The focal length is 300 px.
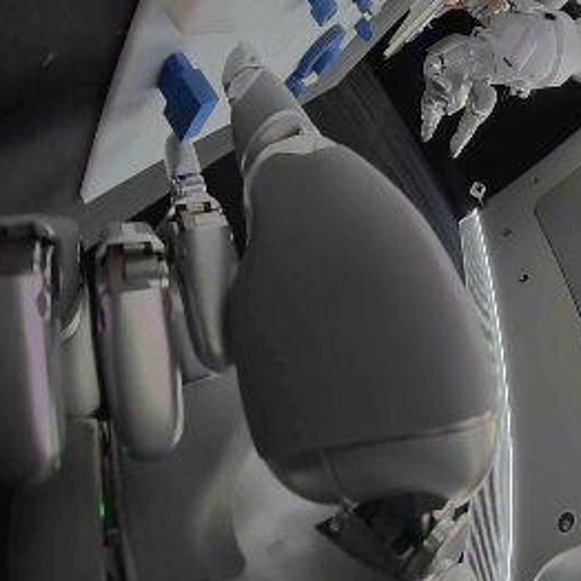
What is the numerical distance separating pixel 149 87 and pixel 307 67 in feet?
0.665

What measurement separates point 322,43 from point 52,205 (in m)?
0.250

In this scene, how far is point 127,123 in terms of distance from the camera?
11.7 cm

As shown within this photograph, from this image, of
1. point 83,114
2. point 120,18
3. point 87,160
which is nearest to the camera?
point 120,18

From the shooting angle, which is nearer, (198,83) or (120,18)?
(120,18)

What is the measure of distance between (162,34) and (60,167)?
7.3cm

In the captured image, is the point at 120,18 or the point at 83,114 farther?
the point at 83,114

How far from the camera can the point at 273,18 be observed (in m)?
0.111

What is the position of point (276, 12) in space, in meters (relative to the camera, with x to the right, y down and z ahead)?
(-0.005, -0.098, 0.108)

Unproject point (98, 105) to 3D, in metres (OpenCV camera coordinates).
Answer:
(-0.081, -0.058, 0.097)

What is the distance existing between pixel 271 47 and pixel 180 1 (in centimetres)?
12.4

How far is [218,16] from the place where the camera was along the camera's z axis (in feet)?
0.260

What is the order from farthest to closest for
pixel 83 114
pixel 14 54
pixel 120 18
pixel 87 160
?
pixel 87 160
pixel 83 114
pixel 120 18
pixel 14 54

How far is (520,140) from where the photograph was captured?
7.792 ft

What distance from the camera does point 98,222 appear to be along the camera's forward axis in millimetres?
207

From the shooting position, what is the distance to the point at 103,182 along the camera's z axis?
0.488 ft

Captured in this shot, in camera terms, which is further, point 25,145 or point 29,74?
point 25,145

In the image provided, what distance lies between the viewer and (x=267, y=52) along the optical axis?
17.4 cm

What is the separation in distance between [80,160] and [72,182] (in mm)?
17

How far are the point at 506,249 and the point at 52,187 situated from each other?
3007 mm

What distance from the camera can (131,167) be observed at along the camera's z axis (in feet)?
0.537

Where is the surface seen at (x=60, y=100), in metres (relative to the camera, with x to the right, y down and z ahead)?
(-0.083, -0.050, 0.077)

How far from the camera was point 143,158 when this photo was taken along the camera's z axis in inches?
6.51
